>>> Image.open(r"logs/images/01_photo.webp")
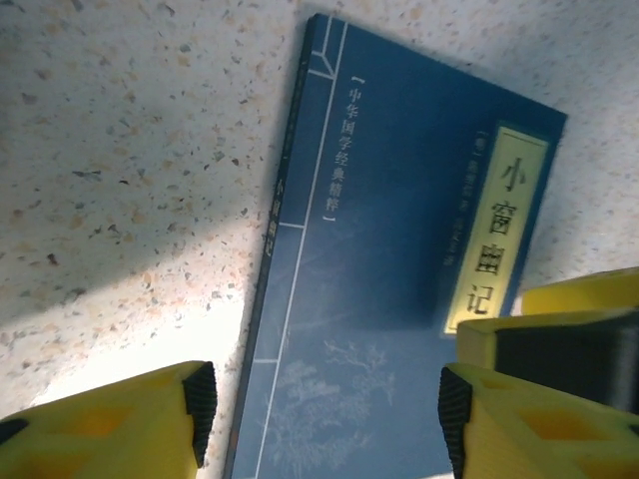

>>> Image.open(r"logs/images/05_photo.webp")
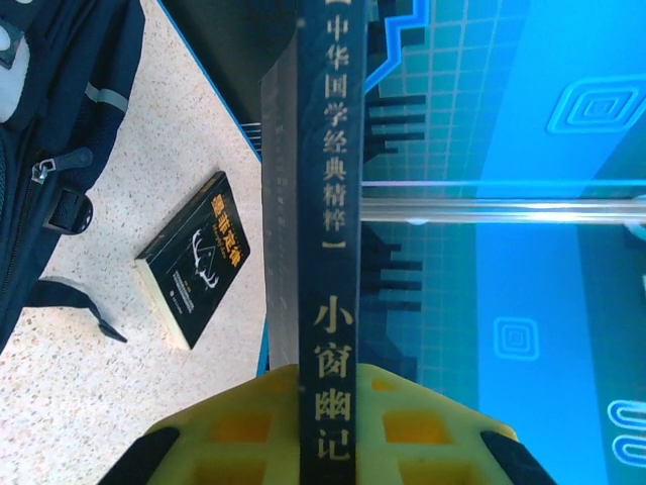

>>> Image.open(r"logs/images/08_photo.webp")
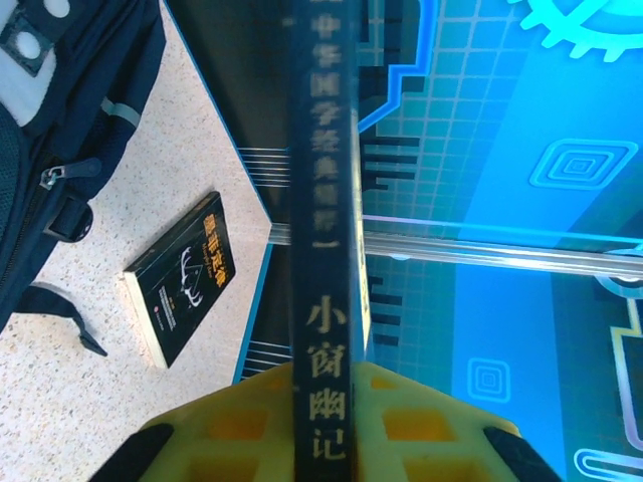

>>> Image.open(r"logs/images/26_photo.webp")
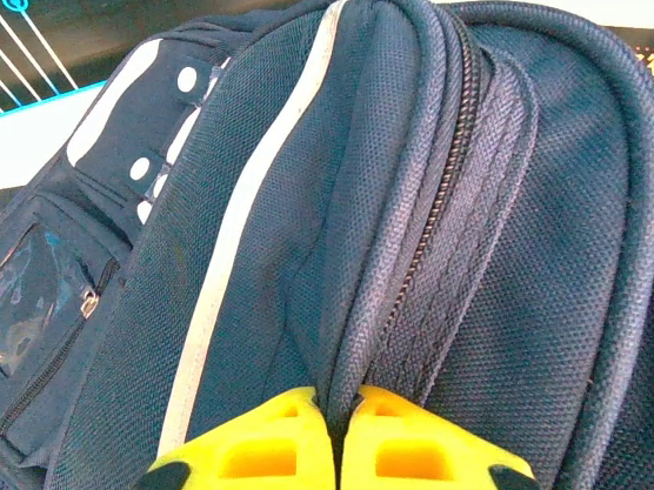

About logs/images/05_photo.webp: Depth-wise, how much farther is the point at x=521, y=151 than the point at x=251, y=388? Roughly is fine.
approximately 58 cm
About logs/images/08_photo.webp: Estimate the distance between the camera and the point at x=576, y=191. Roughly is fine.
approximately 64 cm
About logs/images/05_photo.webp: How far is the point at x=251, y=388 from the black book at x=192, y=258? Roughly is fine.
approximately 44 cm
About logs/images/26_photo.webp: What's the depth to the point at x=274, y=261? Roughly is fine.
approximately 11 cm
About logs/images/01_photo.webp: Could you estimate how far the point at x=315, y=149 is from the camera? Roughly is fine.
approximately 13 cm
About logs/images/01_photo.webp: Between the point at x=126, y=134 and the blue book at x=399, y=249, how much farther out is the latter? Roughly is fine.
approximately 4 cm
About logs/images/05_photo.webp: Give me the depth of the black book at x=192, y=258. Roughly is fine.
approximately 49 cm
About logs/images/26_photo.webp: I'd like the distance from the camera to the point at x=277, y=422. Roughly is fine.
approximately 8 cm
